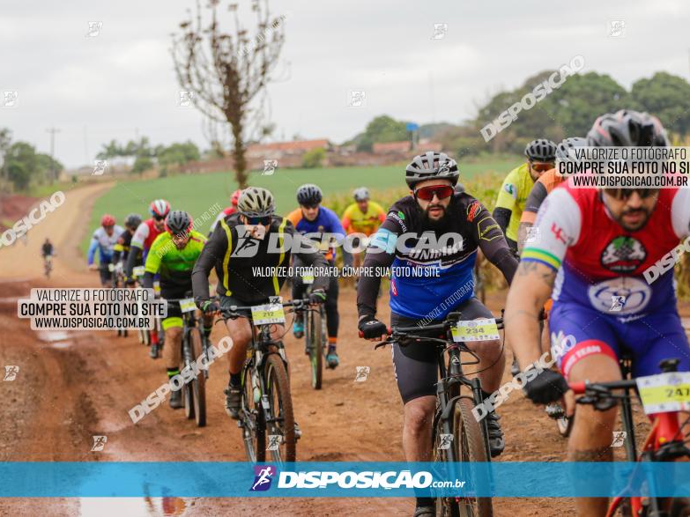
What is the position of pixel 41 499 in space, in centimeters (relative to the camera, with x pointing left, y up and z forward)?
(272, -217, 841)

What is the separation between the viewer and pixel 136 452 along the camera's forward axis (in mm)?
10147

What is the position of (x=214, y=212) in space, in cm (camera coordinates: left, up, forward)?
(254, 89, 1821)

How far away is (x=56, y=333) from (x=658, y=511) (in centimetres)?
2031

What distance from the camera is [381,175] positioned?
4823cm

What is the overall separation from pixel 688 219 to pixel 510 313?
3.00ft

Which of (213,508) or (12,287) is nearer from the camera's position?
(213,508)

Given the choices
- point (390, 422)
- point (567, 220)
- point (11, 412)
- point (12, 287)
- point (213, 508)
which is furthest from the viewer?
point (12, 287)

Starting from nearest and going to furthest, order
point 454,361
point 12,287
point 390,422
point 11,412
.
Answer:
point 454,361 < point 390,422 < point 11,412 < point 12,287

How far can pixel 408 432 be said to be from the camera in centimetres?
611

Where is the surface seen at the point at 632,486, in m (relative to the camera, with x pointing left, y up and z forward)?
(-1.26, -1.00, 4.07)

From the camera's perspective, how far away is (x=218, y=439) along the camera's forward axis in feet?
34.7

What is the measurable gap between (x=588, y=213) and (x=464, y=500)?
2173 mm

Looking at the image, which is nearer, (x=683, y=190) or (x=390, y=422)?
(x=683, y=190)

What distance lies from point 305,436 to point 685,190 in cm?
666

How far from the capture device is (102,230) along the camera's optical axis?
2170 cm

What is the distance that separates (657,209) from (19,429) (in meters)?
9.61

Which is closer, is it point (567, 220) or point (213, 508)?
point (567, 220)

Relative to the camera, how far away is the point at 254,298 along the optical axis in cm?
935

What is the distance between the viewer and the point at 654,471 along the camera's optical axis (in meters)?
3.83

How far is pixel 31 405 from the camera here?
1335 cm

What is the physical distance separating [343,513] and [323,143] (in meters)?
39.3

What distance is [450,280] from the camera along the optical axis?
21.7 ft
